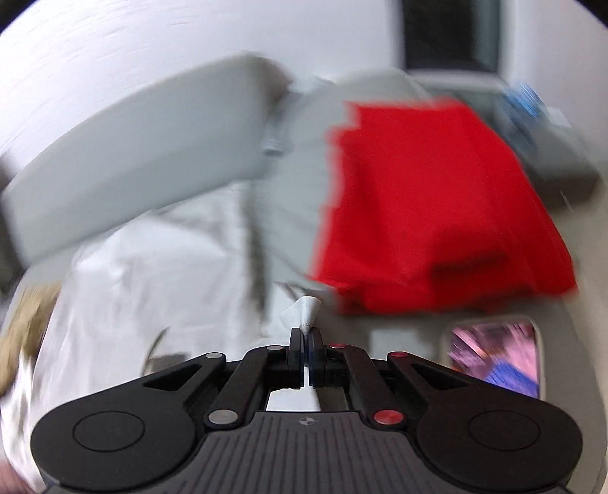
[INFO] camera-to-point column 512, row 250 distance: 19 cm
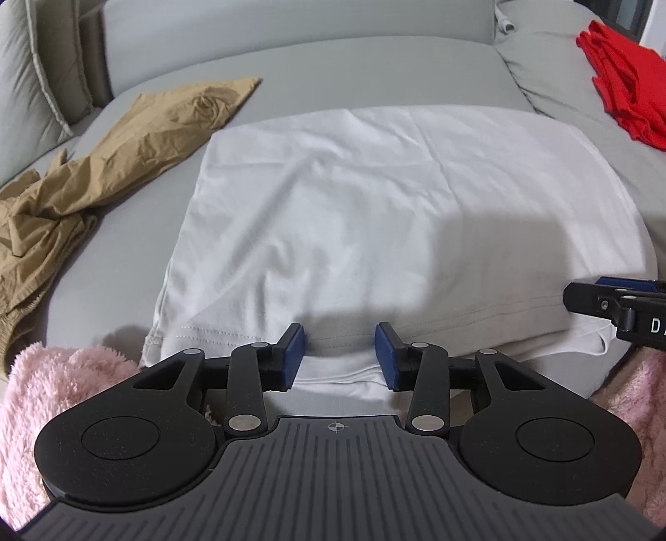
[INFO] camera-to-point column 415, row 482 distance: 4 cm
